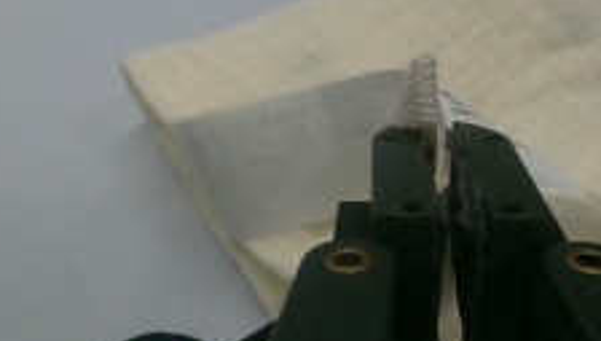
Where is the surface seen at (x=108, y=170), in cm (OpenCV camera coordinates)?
(-5.2, 0.0, 17.1)

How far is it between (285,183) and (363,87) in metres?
0.031

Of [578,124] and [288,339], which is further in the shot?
[578,124]

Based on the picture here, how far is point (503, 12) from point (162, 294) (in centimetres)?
15.5

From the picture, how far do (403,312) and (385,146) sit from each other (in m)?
0.033

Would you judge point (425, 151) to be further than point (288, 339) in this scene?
Yes

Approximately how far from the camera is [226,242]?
15.0 centimetres

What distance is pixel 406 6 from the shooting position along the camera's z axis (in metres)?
0.216

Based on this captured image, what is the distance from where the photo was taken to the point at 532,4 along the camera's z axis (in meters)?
0.213

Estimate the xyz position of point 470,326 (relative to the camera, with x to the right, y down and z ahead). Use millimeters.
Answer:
(26, 24, 85)

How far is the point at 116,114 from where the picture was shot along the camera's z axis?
18.5cm

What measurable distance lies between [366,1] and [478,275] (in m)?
0.157

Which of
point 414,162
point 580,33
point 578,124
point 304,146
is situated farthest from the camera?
point 580,33

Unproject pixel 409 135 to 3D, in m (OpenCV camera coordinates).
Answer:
(0.021, -0.007, 0.108)

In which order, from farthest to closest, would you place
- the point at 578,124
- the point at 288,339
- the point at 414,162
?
the point at 578,124 > the point at 414,162 > the point at 288,339

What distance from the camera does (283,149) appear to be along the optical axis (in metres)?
0.149

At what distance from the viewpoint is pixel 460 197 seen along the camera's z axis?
97mm

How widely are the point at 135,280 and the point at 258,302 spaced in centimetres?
3.1

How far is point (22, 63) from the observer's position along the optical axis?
0.200 meters

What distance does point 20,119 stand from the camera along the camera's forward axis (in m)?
0.185

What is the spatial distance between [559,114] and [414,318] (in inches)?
4.96

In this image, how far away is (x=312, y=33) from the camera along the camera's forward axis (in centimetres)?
20.7

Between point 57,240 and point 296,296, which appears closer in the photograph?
point 296,296
